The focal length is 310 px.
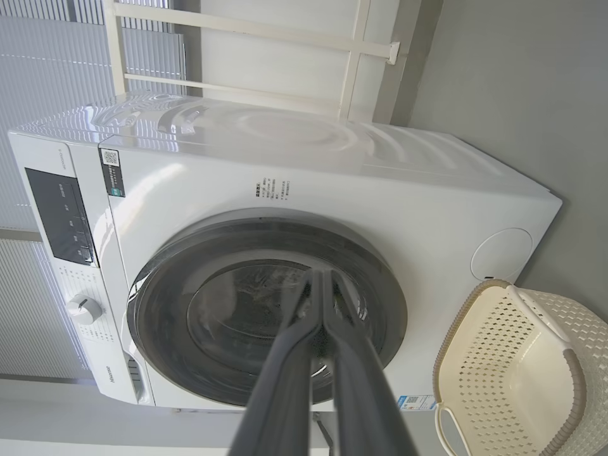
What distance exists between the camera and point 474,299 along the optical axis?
0.47 m

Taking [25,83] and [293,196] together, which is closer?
[293,196]

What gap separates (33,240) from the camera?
1.37 m

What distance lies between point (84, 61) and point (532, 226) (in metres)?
1.35

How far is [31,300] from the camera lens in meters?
1.53

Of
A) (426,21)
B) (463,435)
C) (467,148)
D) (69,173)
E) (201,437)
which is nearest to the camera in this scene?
(69,173)

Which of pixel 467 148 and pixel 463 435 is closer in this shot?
pixel 463 435

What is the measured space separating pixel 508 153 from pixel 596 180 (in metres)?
0.18

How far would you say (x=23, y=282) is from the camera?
4.848 feet

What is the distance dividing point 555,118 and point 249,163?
1.613 ft

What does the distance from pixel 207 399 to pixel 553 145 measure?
0.76 meters

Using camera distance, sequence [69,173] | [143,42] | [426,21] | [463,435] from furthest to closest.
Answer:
[143,42] > [426,21] > [463,435] > [69,173]

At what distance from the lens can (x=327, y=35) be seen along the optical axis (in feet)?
3.10

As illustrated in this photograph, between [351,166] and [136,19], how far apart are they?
0.99 meters

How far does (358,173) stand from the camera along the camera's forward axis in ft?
1.35

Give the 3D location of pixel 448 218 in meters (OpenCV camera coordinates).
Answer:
(0.210, -0.014, 0.445)

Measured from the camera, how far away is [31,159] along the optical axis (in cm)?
40.6

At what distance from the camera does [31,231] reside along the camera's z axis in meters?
1.36

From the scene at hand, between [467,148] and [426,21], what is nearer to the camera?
[467,148]

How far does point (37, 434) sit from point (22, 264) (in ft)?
3.10

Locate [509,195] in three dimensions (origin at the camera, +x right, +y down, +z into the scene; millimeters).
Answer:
(292, -46, 430)

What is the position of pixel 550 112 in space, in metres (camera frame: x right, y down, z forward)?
(0.406, -0.190, 0.488)

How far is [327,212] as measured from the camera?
0.43 metres
